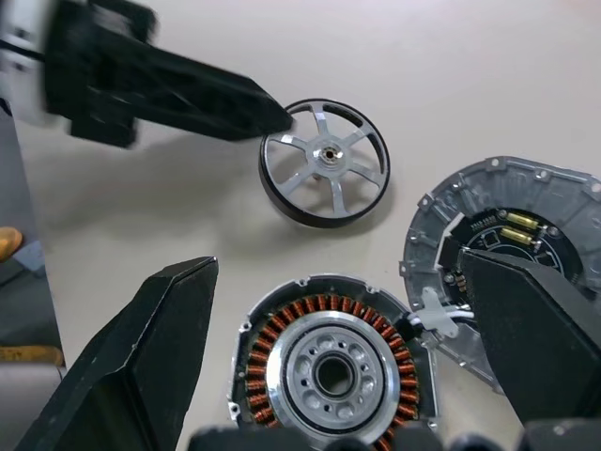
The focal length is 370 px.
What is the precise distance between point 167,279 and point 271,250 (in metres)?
0.15

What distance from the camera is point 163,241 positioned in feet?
0.71

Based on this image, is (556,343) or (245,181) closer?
(556,343)

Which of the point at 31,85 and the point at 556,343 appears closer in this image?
the point at 556,343

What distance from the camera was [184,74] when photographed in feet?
0.52

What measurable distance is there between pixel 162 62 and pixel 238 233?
0.10 metres

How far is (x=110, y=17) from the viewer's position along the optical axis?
0.534ft

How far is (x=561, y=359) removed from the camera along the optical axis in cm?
6.6

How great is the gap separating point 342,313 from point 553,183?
0.331 ft

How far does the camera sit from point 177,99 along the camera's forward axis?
0.17 m

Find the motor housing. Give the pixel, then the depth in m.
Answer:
[331, 361], 0.169 m

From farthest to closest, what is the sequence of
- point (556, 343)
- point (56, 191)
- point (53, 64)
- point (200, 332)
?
point (56, 191)
point (53, 64)
point (200, 332)
point (556, 343)

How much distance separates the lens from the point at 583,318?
2.57 inches

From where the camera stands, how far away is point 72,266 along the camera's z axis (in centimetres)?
20.6

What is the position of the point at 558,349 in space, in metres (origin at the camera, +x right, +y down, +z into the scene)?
(0.047, 0.023, 0.066)

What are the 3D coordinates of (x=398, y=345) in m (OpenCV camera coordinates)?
(0.048, 0.056, 0.172)

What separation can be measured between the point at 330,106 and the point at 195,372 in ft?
0.68

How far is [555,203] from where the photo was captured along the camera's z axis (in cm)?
12.5

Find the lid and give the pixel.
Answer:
[511,246]
